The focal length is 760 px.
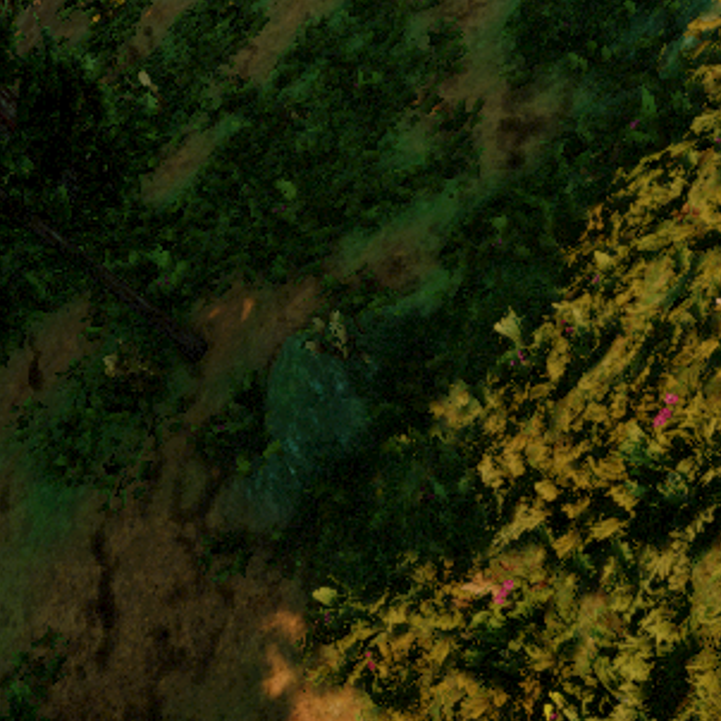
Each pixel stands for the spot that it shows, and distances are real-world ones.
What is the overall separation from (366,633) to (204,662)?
6.31ft

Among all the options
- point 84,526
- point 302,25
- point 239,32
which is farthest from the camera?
point 239,32

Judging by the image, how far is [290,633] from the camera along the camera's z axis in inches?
280

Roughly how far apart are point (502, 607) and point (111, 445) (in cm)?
592

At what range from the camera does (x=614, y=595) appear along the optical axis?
4576 mm

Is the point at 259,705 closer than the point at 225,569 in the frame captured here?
Yes

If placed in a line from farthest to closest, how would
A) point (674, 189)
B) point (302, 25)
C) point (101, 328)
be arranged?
point (302, 25)
point (101, 328)
point (674, 189)

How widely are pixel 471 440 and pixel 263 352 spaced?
306cm

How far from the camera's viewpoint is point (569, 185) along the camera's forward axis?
725cm

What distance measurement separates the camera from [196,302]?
34.3 feet

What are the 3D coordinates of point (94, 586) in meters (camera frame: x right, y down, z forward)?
(-2.91, 2.55, 8.68)

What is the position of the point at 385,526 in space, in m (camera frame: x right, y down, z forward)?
(0.25, 1.56, 6.95)

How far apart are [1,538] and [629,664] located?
8399 mm

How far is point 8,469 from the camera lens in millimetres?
10625

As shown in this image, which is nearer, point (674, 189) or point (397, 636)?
point (674, 189)

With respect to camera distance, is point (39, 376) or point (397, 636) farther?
point (39, 376)

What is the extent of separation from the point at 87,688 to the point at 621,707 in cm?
603

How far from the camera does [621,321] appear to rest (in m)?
5.74

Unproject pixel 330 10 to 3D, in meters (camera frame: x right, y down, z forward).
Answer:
(-0.38, -5.51, 13.00)

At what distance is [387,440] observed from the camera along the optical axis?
7.33m

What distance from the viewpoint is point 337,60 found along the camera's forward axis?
11958 millimetres

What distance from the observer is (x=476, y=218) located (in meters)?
8.10

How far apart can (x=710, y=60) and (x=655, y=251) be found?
1.97 meters
